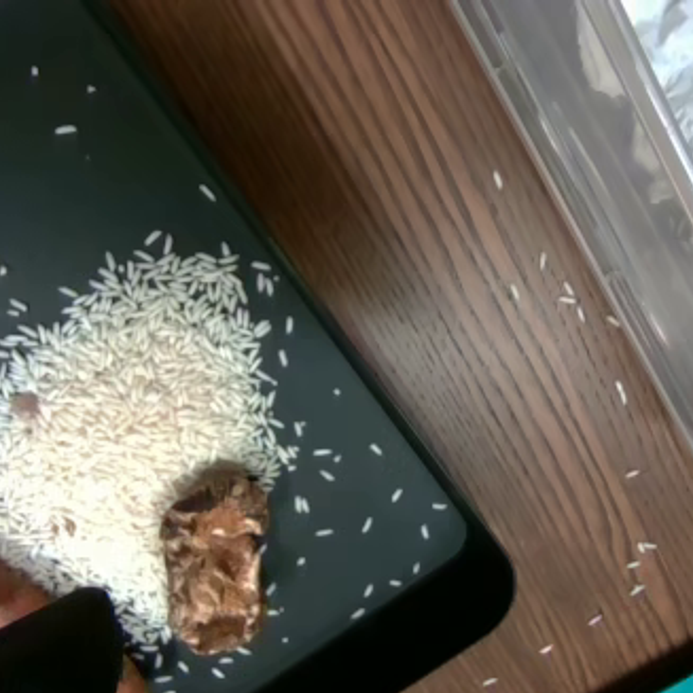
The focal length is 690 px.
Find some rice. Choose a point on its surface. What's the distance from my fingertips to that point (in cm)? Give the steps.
Where the fingertips would meet: at (445, 627), depth ~ 9.5 cm
Rice: at (132, 403), depth ~ 24.3 cm
Forward = object depth - fingertip depth = 24.3 - 9.5 = 14.8 cm
Right of the fingertips ~ -11.2 cm
Down from the fingertips ~ -2.6 cm
Distance = sqrt(forward**2 + right**2 + down**2) = sqrt(14.8**2 + (-11.2)**2 + (-2.6)**2) = 18.7 cm
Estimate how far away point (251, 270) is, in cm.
23.9
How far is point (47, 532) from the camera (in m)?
0.25
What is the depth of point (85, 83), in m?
0.21
